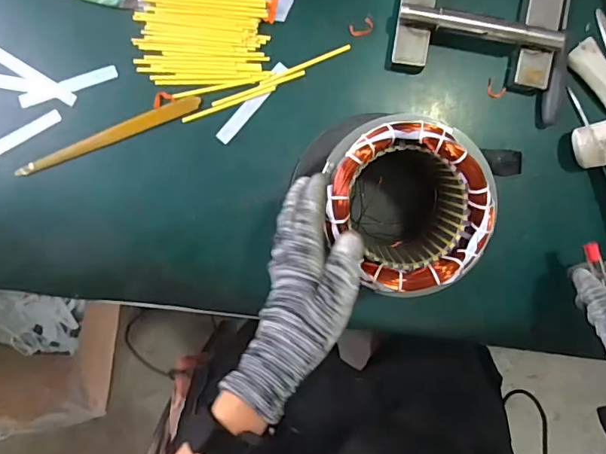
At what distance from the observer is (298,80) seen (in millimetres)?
541

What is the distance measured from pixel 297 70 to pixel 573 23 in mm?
316

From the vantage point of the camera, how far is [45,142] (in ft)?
1.840

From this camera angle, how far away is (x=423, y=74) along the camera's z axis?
0.525m

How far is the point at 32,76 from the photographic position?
1.812ft

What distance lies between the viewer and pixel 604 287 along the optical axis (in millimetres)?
440

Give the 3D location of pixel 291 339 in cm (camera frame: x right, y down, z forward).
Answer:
(-0.7, 7.9, 33.9)

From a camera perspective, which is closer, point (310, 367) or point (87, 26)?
point (310, 367)

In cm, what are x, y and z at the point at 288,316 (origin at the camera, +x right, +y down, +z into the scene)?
(-0.9, 6.4, 34.8)

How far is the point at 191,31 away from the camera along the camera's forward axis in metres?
0.539

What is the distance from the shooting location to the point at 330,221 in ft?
1.262

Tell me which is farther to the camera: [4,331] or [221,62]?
[4,331]

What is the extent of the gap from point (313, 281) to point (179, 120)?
0.291 m

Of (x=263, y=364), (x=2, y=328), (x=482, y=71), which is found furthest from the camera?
(x=2, y=328)

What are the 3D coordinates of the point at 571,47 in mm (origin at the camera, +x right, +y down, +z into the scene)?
(301, -202, 501)

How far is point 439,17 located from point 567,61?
0.160 m

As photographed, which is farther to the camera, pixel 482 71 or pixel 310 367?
pixel 482 71

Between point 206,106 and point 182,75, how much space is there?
0.044 meters

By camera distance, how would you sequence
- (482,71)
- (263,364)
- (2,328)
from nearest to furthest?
(263,364), (482,71), (2,328)

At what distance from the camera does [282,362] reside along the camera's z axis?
335 mm

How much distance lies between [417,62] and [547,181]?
0.207m

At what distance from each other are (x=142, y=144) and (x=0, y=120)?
154 mm

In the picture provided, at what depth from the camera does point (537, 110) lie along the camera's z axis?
20.49 inches
